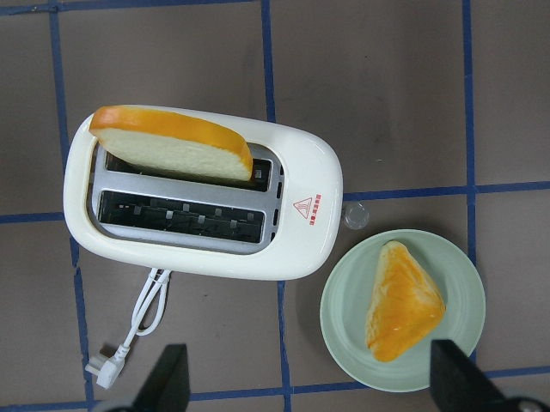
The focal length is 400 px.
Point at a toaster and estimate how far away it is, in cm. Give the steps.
Location: (268, 227)
Edges: (66, 173), (340, 212)
Apparent size = sqrt((340 - 66)^2 + (212 - 173)^2) = 277 px
True size ≈ 21.8 cm
Depth = focal length * true size / apparent size = 400 * 21.8 / 277 = 31.5 cm
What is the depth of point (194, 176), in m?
0.327
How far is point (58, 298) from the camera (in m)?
0.481
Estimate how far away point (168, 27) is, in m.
0.461
